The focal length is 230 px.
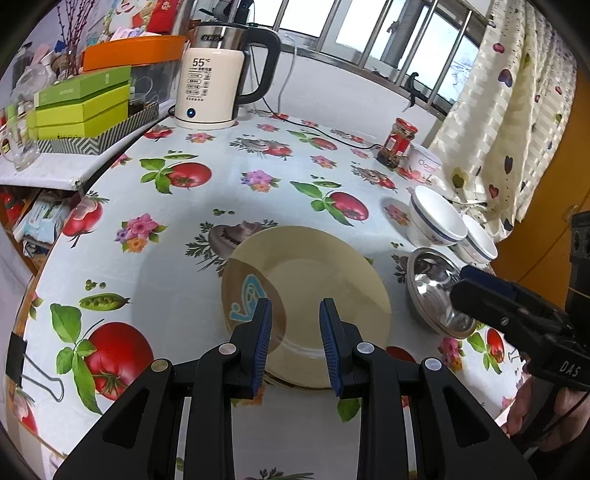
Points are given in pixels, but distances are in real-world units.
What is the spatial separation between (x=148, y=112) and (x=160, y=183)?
289 millimetres

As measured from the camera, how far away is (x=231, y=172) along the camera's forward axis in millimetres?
312

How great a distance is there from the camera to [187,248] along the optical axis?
0.688 feet

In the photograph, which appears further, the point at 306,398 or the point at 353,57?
the point at 353,57

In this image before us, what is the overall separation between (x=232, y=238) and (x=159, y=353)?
13.9 cm

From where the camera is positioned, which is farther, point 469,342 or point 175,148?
point 175,148

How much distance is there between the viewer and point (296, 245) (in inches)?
8.47

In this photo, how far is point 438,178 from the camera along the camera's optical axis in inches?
25.69

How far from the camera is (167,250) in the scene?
0.659 feet

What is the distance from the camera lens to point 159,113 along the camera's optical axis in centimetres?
42.5

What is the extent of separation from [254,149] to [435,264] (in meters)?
0.352

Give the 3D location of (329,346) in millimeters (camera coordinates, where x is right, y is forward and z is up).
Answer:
(15, 86, -40)

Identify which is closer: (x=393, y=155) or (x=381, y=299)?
(x=381, y=299)

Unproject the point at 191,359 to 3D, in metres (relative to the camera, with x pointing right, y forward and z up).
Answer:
(-0.078, 0.146, -0.085)

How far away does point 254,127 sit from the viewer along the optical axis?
1.543 ft

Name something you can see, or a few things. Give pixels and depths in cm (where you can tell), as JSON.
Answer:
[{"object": "steel bowl", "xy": [435, 288], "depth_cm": 27.0}, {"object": "kettle", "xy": [214, 78], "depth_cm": 32.2}, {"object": "binder clip", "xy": [22, 366]}, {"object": "sauce jar", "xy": [398, 142], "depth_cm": 49.2}, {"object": "white tub", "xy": [424, 163], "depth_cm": 52.1}]

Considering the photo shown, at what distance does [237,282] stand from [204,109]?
38.6cm

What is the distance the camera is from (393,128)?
0.489 meters
